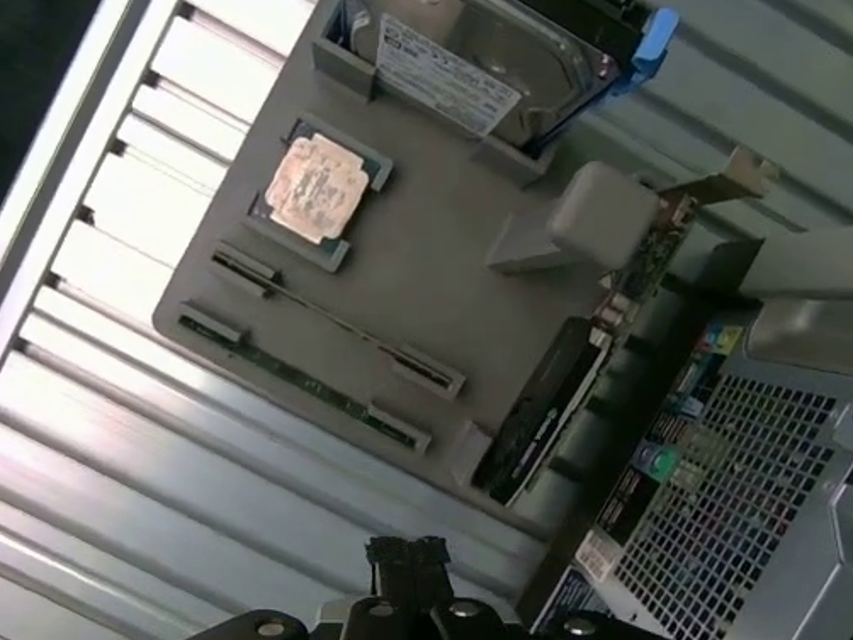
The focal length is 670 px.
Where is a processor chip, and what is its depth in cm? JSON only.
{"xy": [315, 192], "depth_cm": 33.8}
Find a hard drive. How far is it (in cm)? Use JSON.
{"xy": [485, 31], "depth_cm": 22.4}
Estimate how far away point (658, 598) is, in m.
0.29
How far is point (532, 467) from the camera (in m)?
0.30
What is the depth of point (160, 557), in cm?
37.6
